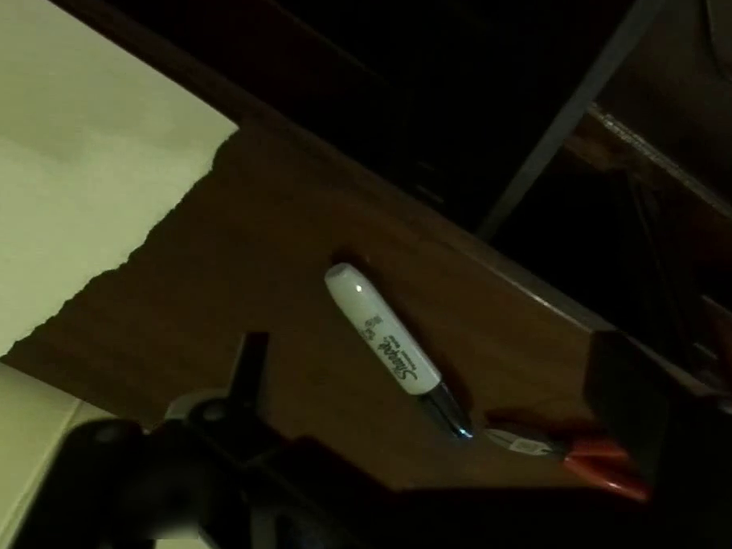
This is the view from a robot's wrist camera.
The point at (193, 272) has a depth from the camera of 12 in.
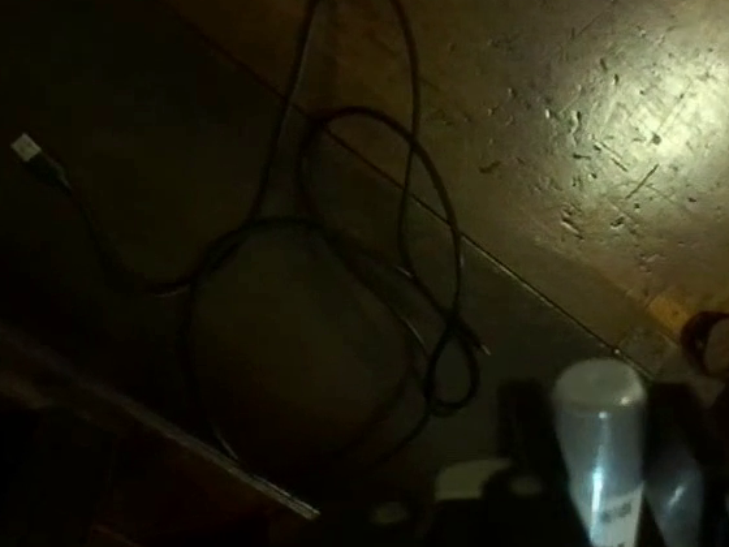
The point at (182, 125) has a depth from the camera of 24 in.
